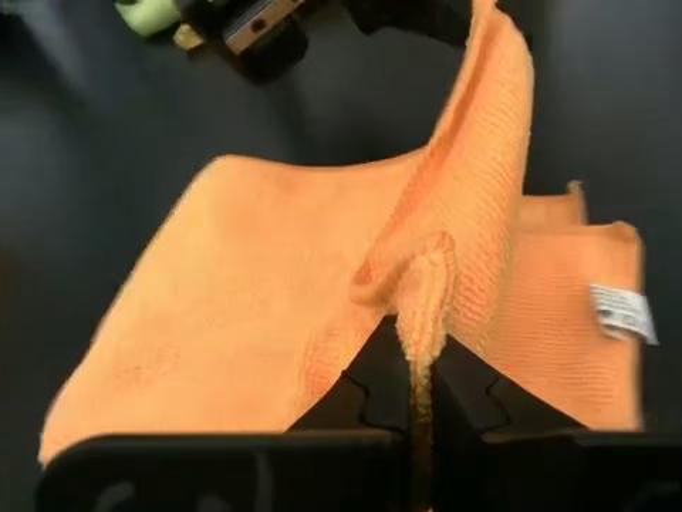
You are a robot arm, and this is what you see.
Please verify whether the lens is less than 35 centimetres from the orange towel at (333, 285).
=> Yep.
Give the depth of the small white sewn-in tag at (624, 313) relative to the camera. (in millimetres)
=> 159 millimetres.
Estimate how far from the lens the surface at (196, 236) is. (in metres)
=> 0.210 metres.
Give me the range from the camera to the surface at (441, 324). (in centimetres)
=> 9.2 centimetres.
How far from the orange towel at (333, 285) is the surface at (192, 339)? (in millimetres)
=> 58 millimetres.
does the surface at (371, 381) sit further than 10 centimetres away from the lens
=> Nope.
